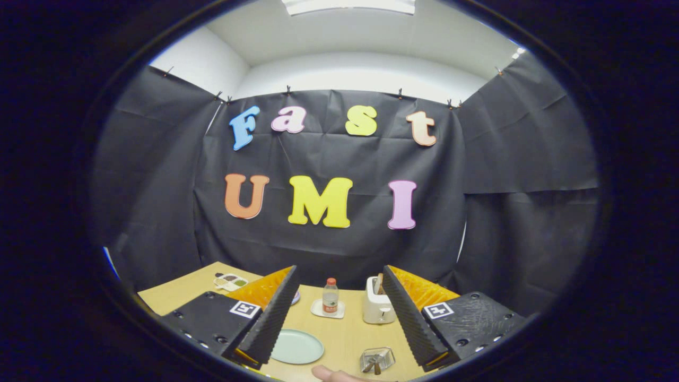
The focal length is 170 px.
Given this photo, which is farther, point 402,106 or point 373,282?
point 402,106

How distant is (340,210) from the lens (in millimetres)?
946

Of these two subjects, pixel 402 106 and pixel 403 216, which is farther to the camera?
pixel 402 106

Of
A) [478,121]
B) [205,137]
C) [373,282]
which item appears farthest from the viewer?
[205,137]

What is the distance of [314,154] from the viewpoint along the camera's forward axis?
0.979 metres

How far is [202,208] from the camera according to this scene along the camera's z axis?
0.864 metres

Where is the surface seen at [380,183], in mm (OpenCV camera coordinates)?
(205, -73, 958)

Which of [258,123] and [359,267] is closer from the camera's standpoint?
[359,267]

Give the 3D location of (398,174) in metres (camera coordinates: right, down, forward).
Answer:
(0.316, -0.131, 0.959)

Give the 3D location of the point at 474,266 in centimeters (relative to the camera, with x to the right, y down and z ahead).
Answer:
(70.1, 44.3, 63.3)

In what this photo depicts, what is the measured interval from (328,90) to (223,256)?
154.0 centimetres

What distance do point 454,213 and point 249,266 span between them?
1343mm

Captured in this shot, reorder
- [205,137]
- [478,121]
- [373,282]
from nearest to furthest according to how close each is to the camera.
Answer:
1. [373,282]
2. [478,121]
3. [205,137]

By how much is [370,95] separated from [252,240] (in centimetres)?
138.1

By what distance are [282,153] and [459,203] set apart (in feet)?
3.767

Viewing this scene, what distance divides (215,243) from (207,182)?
0.490 meters

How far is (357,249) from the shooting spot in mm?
900

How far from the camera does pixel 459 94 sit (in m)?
1.057

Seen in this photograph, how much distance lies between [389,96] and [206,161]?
1.444 meters

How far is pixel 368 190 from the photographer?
0.956 m

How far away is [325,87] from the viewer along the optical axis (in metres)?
1.066

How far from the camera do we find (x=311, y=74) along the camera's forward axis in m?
1.107

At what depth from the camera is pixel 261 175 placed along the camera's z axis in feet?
3.187
